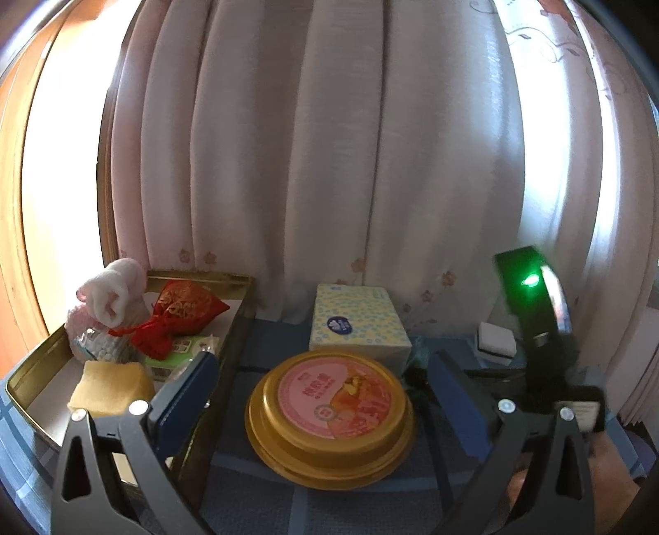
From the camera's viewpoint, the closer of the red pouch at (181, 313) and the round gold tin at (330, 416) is the round gold tin.
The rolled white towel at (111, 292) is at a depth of 17.3 cm.
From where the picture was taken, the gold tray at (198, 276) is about 31.2 cm away.
